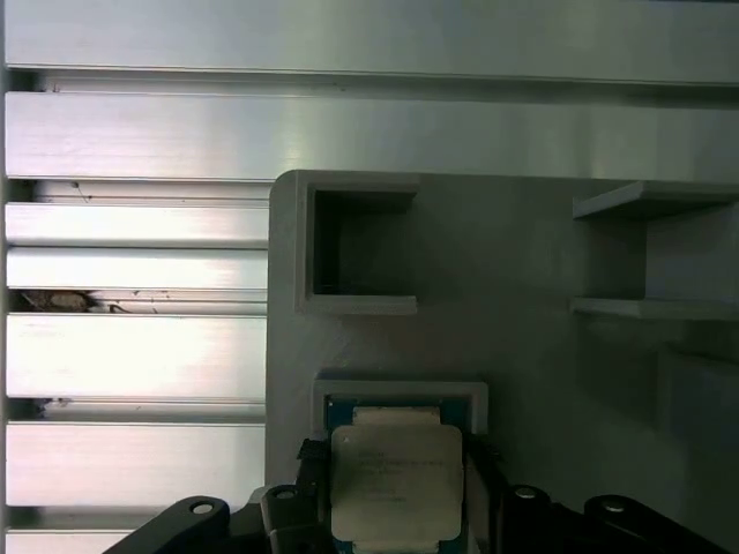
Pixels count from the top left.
Operator: Is the surface at x=233, y=468 or is the cpu at x=396, y=479 the farther one from the camera? Answer in a sentence.
Robot: Ranking the surface at x=233, y=468 and the cpu at x=396, y=479 by depth, the farther comes out as the surface at x=233, y=468.
Operator: farther from camera: the surface at x=258, y=537 than the tray at x=519, y=264?
Robot: no
Operator: How far is the tray at x=519, y=264 to the cpu at x=396, y=479? I need it in inches. Answer in a sentence.
Robot: The 3D distance between the tray at x=519, y=264 and the cpu at x=396, y=479 comes to 3in.
Operator: farther from camera: the surface at x=693, y=499 or the surface at x=389, y=184? Answer in a sentence.
Robot: Of the two, the surface at x=693, y=499 and the surface at x=389, y=184, the farther is the surface at x=693, y=499.
